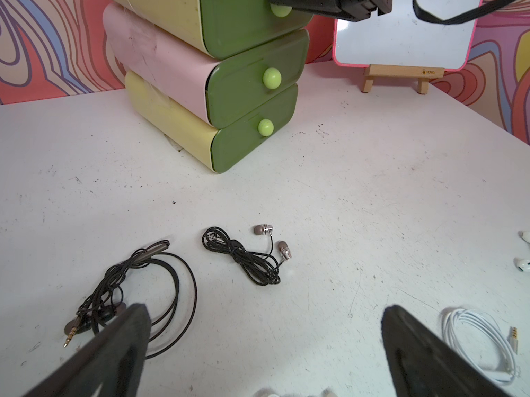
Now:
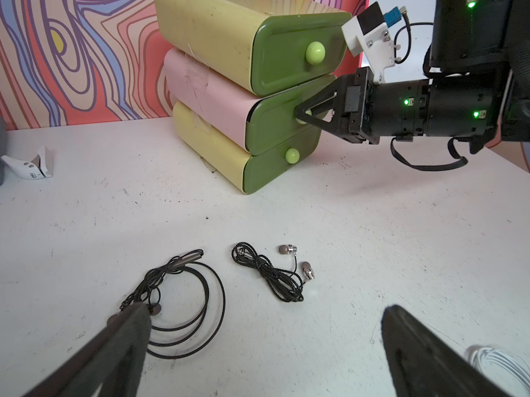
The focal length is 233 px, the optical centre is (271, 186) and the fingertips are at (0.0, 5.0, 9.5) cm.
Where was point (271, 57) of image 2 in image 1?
[224, 7]
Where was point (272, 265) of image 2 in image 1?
[245, 249]
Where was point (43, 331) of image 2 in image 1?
out of view
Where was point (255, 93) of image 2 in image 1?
[211, 56]
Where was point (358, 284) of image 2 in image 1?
[336, 259]
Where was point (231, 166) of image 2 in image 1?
[196, 142]
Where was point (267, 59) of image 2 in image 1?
[220, 9]
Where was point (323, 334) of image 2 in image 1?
[301, 314]
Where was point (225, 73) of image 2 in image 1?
[173, 31]
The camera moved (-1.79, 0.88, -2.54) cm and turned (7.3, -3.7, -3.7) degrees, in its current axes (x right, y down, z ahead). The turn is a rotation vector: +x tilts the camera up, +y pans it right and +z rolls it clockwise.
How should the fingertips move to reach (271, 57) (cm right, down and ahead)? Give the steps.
In image 1: (224, 7)
Lens distortion: small
With the camera's turn undone = (224, 7) rotated by (-7.3, 3.7, 3.7) degrees = (252, 50)
Disparity in x = 252 - 271 = -19 px
Pixels from centre = 252 - 271 = -19 px
Depth = (focal length × move right - pixels from centre × move ahead) / disparity = (233 × (-1.79) - (-19) × (-2.54)) / (-19) = (-417.07 - 48.26) / (-19) = -465.33 / (-19) = 24.5 cm
Right of the camera ≈ 0.0 cm
Down from the camera ≈ -12.7 cm
Offset = (right, down, depth) - fingertips = (0.0, -12.7, 24.5) - (0.0, 5.0, 9.5) = (0.0, -17.7, 15.0) cm
Is that point where the fingertips would close? no
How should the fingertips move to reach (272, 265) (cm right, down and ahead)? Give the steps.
In image 1: (245, 249)
Lens distortion: small
With the camera's turn undone = (245, 249) rotated by (-7.3, 3.7, 3.7) degrees = (254, 280)
Disparity in x = 254 - 272 = -18 px
Pixels from centre = 254 - 271 = -17 px
Depth = (focal length × move right - pixels from centre × move ahead) / disparity = (233 × (-1.79) - (-17) × (-2.54)) / (-18) = (-417.07 - 43.18) / (-18) = -460.25 / (-18) = 25.6 cm
Right of the camera ≈ 0.1 cm
Down from the camera ≈ 8.2 cm
Offset = (right, down, depth) - fingertips = (0.1, 8.2, 25.6) - (0.0, 5.0, 9.5) = (0.1, 3.2, 16.1) cm
Is that point where the fingertips would close? no
